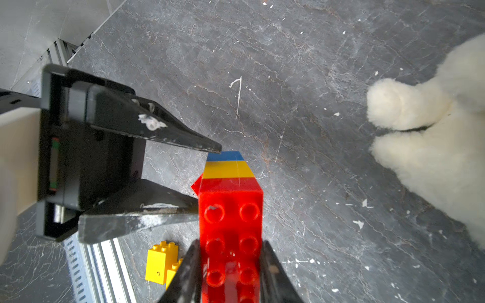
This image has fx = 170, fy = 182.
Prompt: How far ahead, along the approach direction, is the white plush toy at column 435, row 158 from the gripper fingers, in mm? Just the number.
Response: 71

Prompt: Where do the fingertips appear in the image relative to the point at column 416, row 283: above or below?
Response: above

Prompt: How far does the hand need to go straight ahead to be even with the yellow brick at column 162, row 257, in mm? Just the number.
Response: 92

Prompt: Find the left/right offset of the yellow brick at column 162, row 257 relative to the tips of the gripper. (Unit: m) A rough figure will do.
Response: left 0.10

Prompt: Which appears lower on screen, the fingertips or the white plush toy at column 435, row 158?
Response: the fingertips

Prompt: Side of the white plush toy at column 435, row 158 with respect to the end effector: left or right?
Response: right

